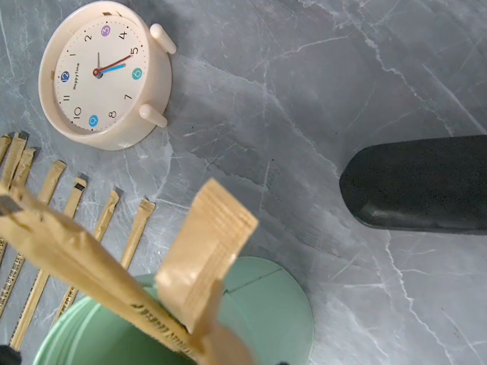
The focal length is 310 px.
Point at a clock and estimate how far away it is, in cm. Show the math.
Location: (105, 66)
Opposite edges: (39, 67), (171, 83)
Apparent size = √((171 - 39)² + (83 - 67)²) = 133 px
Actual size ≈ 13.1 cm
Distance from the camera = focal length × actual size / apparent size = 310 × 13.1 / 133 = 30.5 cm
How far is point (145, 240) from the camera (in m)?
0.290
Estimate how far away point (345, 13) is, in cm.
25.9
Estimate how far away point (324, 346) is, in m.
0.238
